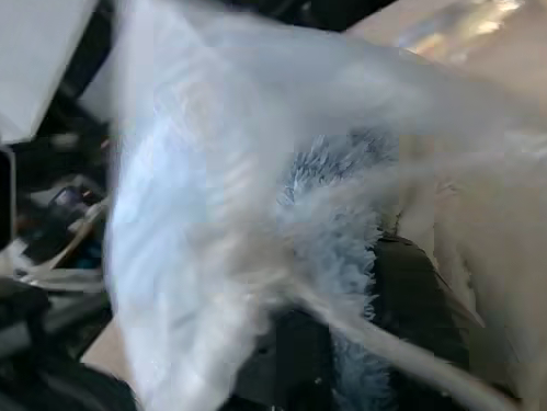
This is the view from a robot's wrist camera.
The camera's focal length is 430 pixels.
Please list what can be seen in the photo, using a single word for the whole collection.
Clutter
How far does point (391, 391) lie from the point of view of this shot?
5.7cm
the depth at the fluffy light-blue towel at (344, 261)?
6.4cm
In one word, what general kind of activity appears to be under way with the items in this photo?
Handling
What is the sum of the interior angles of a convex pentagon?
The interior angles of a convex pentagon sum to 540 degrees.
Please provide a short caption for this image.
Blurred pale plastic beside fluffy blue material
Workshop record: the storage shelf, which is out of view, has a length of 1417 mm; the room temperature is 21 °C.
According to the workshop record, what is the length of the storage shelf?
The storage shelf has a length of 1417 mm.
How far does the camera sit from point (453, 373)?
5.5cm
